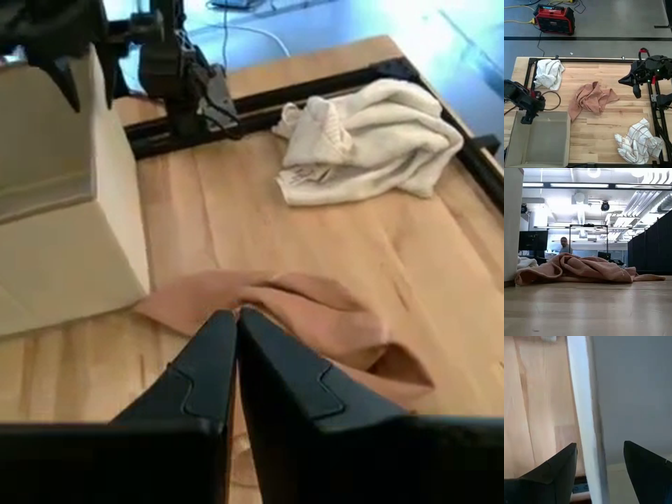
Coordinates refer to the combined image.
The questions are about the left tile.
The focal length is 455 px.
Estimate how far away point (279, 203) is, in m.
0.648
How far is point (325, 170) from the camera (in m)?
0.637
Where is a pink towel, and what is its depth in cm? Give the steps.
Pixel: (308, 314)
Edge pixels: (177, 280), (419, 360)
Size in the image = √((419 − 177)² + (360 − 280)²) = 255 px
Actual size ≈ 28.4 cm
Depth = focal length × actual size ÷ size in the image = 455 × 28.4 ÷ 255 = 50.7 cm
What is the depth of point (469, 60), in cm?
213.7
